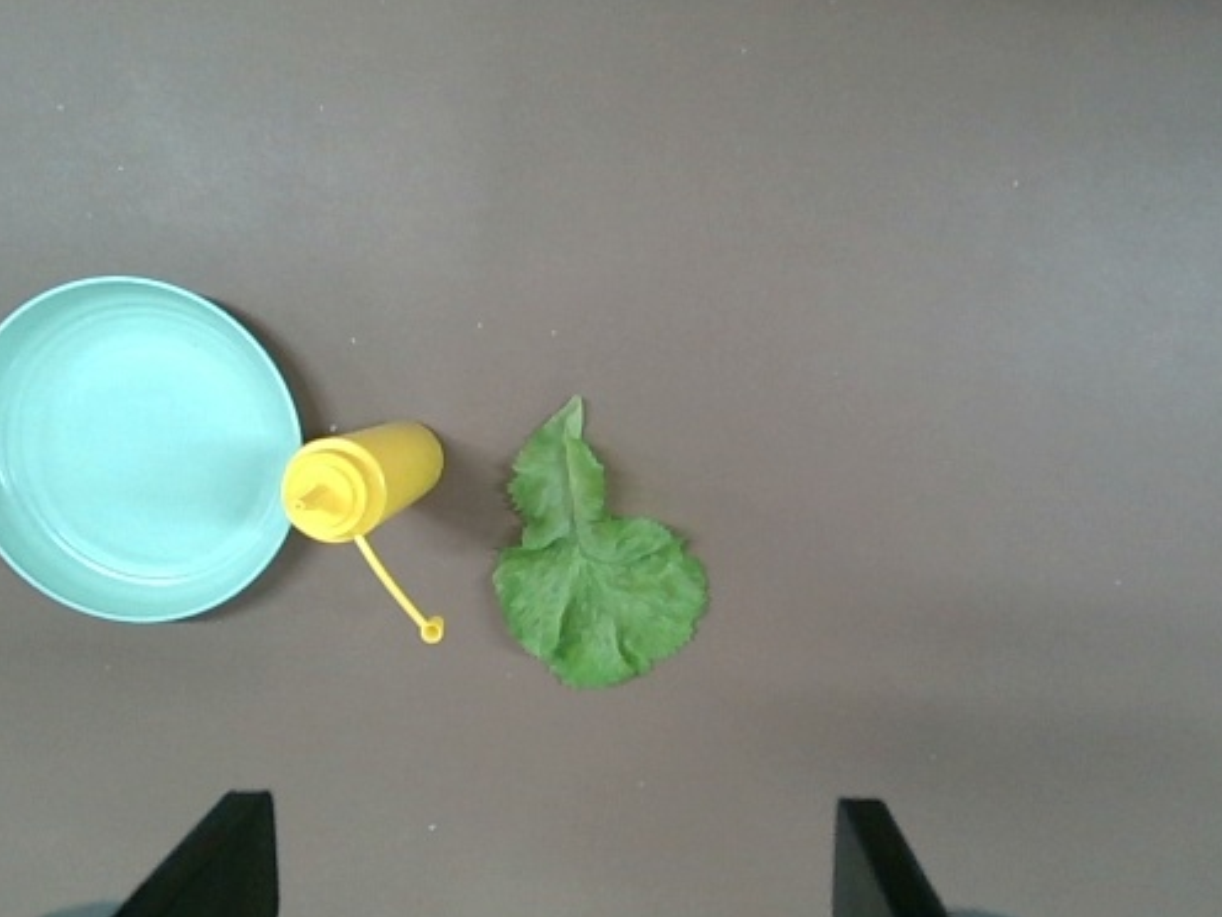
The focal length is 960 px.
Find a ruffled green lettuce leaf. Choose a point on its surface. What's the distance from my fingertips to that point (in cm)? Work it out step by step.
Where the fingertips would meet: pixel (564, 819), depth ≈ 16.4 cm
Ruffled green lettuce leaf: pixel (597, 568), depth ≈ 55.8 cm
Forward = object depth − fingertip depth = 55.8 − 16.4 = 39.4 cm
Right of the fingertips ≈ -0.6 cm
Down from the fingertips ≈ -0.4 cm
Straight-line distance = √(forward² + right² + down²) = √(39.4² + (-0.6)² + (-0.4)²) = 39.4 cm
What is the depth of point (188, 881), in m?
0.121
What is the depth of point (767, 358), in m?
0.553
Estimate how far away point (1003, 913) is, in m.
0.598
